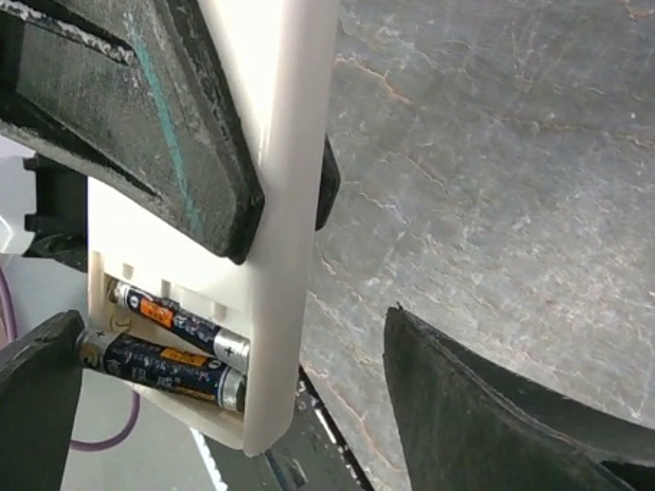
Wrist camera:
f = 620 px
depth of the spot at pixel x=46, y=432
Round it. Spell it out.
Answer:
Eleven centimetres
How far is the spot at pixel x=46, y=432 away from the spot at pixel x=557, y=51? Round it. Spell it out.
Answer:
Thirty-three centimetres
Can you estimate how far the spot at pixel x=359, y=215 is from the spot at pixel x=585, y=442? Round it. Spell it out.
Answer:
Thirty-six centimetres
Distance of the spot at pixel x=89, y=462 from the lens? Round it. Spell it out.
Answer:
Sixty-two centimetres
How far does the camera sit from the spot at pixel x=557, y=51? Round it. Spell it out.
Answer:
Thirty-six centimetres
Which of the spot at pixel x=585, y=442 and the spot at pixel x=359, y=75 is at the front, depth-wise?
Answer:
The spot at pixel x=585, y=442
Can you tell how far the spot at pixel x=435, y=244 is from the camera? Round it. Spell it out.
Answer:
Thirty-nine centimetres
